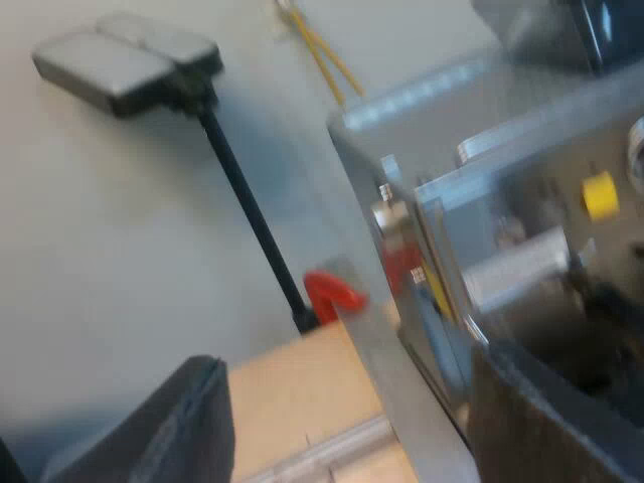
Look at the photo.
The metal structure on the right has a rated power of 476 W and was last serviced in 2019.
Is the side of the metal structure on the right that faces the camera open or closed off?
Open

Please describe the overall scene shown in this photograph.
The photograph is a tilted, blurry view of an indoor area with a pale wall and a light wood-coloured surface. A metal structure with various parts inside it stands on the right, while a black pole topped with flat grey panels stands on the left. Dark gripper fingers are visible at the lower edge.

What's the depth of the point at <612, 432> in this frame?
Around 8.0 centimeters.

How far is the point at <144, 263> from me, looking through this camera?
The camera is 118.9 centimeters from the point at <144, 263>.

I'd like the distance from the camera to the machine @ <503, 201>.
Depth: 36.6 centimeters.

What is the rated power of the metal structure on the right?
The rated power of the metal structure is 476 W.

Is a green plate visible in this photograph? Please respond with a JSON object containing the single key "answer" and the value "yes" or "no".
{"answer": "no"}

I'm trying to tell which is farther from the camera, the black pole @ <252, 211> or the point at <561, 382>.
The black pole @ <252, 211> is deeper.

